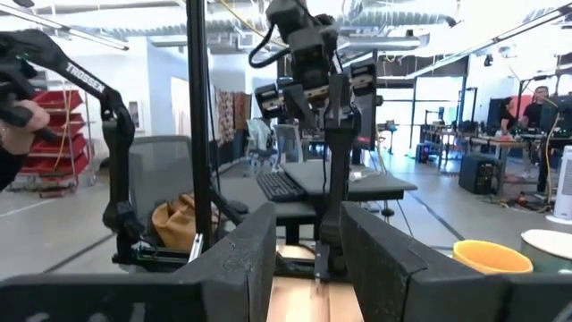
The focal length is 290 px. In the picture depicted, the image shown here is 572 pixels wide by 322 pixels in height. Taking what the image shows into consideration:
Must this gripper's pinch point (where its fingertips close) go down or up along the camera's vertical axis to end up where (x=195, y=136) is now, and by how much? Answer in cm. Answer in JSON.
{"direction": "up", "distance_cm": 9.0}

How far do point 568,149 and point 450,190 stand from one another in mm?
1614

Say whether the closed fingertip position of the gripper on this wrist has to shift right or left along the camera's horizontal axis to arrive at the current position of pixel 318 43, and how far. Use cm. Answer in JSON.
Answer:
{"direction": "right", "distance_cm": 3.9}

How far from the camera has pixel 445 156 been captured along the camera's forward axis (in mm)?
5738

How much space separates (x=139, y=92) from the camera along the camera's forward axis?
4.94 meters

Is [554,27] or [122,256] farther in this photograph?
[554,27]

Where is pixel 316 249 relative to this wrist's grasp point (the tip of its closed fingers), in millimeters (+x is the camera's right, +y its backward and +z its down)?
(92, -762, 236)

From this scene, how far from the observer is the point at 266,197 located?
1252 mm

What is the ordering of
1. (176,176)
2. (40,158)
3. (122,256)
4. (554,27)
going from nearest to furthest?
(122,256) → (176,176) → (40,158) → (554,27)

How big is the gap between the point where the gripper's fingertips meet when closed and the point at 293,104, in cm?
33.8

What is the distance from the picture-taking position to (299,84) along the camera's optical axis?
0.44 m

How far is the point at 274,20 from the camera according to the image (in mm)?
433

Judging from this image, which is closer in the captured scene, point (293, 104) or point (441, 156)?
point (293, 104)

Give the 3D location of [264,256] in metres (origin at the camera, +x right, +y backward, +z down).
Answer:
(-0.005, -0.077, 0.025)

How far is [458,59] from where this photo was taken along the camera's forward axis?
546.4 centimetres

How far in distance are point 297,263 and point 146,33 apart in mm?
5173

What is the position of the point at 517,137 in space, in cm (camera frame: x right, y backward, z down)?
(363.8, -444.5, -41.7)

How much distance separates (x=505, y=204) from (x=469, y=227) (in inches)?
50.00

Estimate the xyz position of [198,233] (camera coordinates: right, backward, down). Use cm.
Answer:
(-22.5, -77.8, 18.4)

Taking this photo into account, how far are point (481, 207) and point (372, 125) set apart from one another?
12.569 feet

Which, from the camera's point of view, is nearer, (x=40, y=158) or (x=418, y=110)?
(x=40, y=158)

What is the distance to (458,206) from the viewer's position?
4.03 meters

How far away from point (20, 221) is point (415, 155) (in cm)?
625.7

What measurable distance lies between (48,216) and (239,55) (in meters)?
4.24

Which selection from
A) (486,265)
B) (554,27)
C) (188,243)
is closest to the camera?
(486,265)

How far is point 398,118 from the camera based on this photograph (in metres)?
5.74

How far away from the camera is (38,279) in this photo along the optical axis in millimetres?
35
